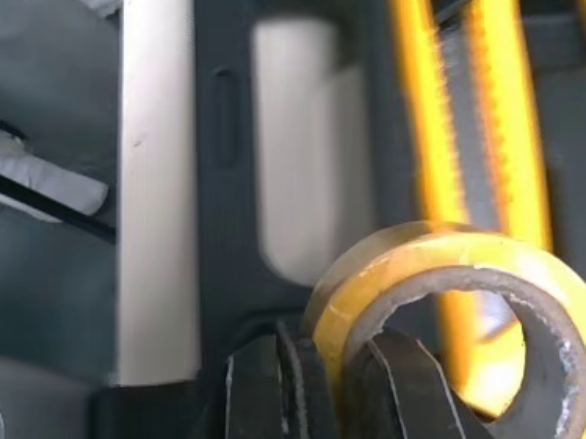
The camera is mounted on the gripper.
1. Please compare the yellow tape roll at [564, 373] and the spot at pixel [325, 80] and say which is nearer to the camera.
I'd say the yellow tape roll at [564, 373].
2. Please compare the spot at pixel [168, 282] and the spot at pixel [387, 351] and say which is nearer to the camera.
I'd say the spot at pixel [387, 351].
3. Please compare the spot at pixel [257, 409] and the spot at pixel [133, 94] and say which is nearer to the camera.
I'd say the spot at pixel [257, 409].
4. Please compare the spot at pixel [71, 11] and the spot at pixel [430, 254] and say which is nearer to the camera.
I'd say the spot at pixel [430, 254].
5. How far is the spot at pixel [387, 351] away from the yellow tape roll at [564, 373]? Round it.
Around 1 inch.
